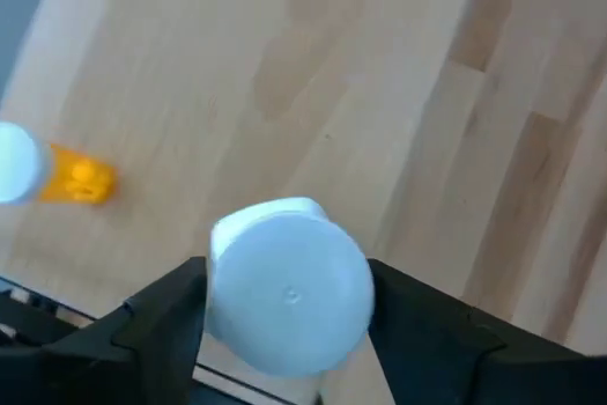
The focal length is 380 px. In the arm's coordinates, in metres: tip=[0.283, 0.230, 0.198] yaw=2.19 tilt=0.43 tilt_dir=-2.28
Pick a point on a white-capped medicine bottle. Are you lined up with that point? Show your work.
White-capped medicine bottle: at (288, 288)
Where the gripper would land: (291, 276)
Offset right in the picture ~ 0.000 m
Offset up in the picture ~ 0.000 m
Picture right, in the arm's axes = (cos(yaw), sin(yaw)) = (cos(2.19), sin(2.19)) = (-0.580, 0.814)
Picture up, in the arm's axes = (-sin(yaw), cos(yaw)) = (-0.814, -0.580)
Move = offset right * picture right + offset up * picture up = 0.000 * (-0.580, 0.814) + 0.000 * (-0.814, -0.580) = (0.000, 0.000) m
Target = tip + move = (0.283, 0.230) + (0.000, 0.000) = (0.283, 0.230) m
Distance to move = sqrt(0.000**2 + 0.000**2) = 0.000 m
Lined up (within 0.02 m)? 0.000 < 0.02, so yes
